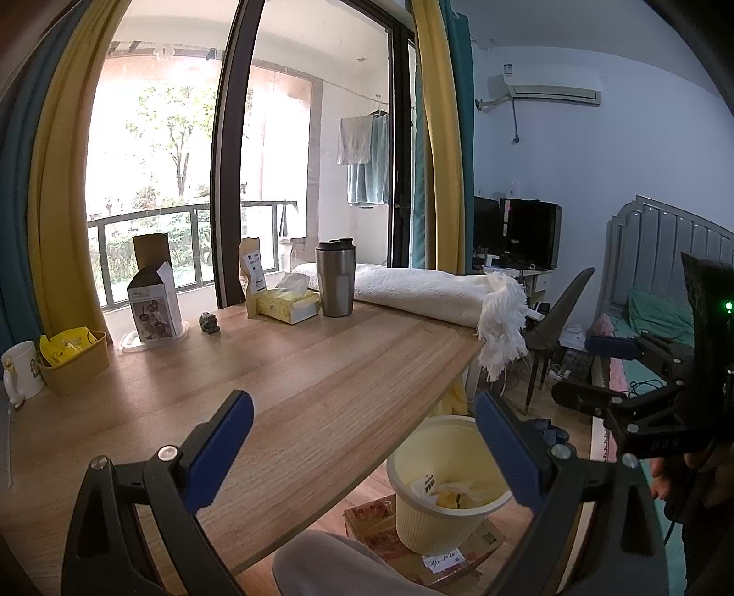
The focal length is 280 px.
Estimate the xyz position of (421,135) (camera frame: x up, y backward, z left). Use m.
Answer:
(0.781, -1.044, -0.262)

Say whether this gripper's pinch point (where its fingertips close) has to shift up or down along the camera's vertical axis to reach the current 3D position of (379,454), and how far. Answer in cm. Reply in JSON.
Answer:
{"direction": "down", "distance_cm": 11.2}

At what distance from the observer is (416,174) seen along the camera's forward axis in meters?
1.14

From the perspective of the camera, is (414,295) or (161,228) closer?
(414,295)

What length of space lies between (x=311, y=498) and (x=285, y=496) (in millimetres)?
24

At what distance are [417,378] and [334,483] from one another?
0.709ft

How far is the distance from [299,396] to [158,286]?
37.5 cm

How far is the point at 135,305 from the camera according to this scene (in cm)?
44.3

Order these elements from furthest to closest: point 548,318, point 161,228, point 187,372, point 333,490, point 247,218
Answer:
point 247,218 > point 161,228 > point 548,318 > point 187,372 > point 333,490

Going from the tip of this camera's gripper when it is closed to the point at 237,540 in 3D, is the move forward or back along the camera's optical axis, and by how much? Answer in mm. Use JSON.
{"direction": "forward", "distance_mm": 23}

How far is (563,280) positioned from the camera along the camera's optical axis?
1695mm

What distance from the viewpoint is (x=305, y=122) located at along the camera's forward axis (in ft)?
7.13

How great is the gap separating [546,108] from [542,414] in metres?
2.28

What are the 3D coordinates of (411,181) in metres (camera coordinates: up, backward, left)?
(0.641, -1.259, -0.239)

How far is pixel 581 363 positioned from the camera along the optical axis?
1545mm

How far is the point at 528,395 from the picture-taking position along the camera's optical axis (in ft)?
4.22

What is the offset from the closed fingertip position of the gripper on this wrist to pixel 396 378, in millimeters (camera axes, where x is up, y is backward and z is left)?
(-62, -274, -51)

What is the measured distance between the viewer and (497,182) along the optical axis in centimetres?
186.1

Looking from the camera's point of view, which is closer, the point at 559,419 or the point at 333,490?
the point at 333,490

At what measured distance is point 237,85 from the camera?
1.820 feet

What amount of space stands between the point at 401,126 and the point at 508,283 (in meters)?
1.07

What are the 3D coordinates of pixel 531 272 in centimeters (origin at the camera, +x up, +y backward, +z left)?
(23.0, -140.0, -96.7)

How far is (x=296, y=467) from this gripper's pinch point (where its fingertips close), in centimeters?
17.6

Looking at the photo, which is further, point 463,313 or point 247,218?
point 247,218

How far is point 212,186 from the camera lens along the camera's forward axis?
0.66m

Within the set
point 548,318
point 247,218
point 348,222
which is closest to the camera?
point 548,318

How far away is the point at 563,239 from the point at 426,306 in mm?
1767
